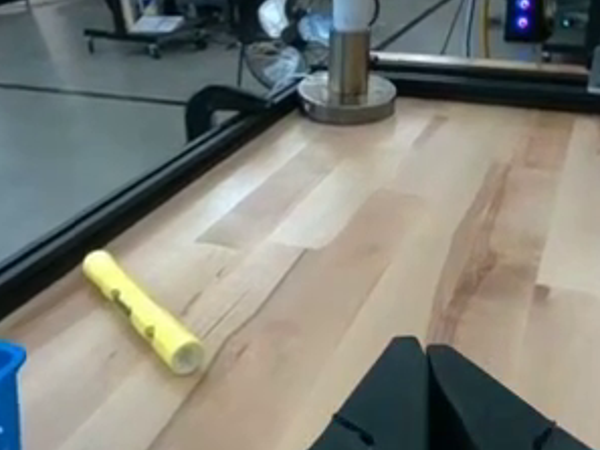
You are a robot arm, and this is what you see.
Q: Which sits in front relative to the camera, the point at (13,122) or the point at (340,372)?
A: point at (340,372)
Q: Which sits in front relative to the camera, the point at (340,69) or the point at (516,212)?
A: point at (516,212)
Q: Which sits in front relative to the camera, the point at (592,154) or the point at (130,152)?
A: point at (592,154)
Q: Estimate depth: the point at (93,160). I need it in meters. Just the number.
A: 2.739
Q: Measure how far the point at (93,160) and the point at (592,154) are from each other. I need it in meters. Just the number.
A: 2.459
